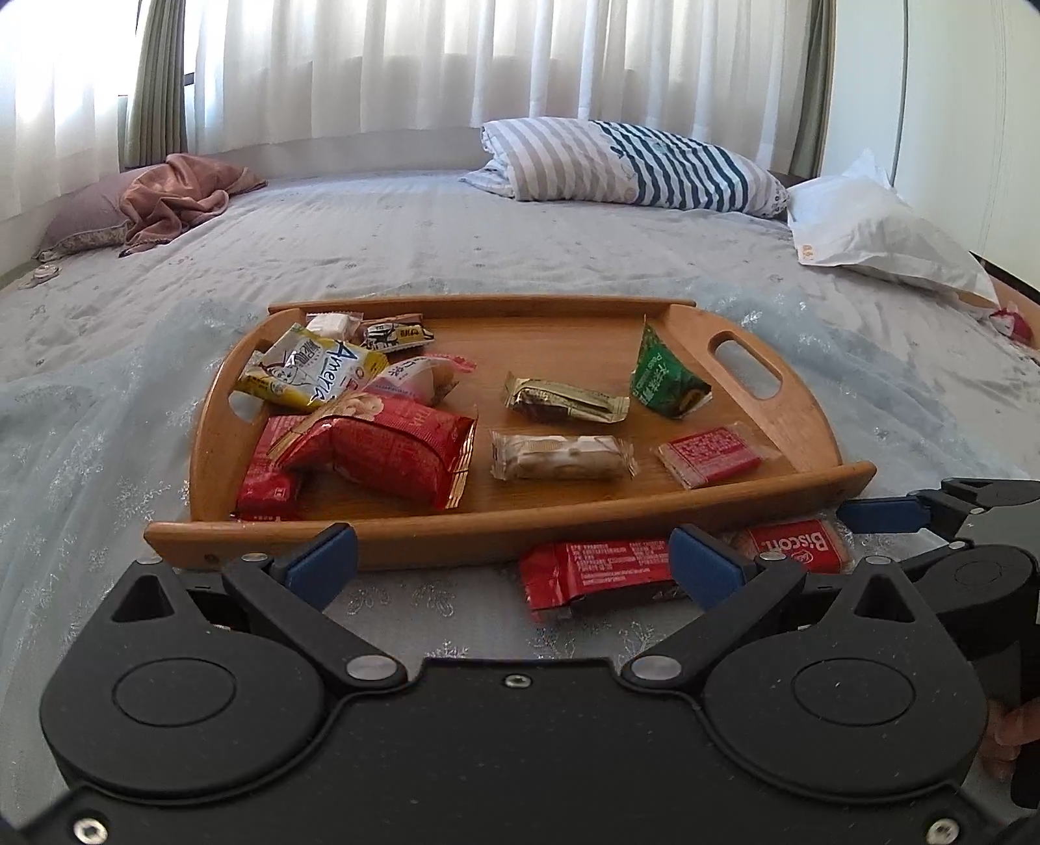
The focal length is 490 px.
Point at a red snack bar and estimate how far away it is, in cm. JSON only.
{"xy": [402, 447], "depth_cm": 20.4}
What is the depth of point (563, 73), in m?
1.29
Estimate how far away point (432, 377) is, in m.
0.27
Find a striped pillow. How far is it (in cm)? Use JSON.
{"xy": [539, 156], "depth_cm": 100.5}
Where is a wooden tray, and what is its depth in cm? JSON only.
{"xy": [583, 341], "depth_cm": 37.2}
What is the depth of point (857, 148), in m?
1.17
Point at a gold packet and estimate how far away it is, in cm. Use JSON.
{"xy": [539, 400], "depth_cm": 27.4}
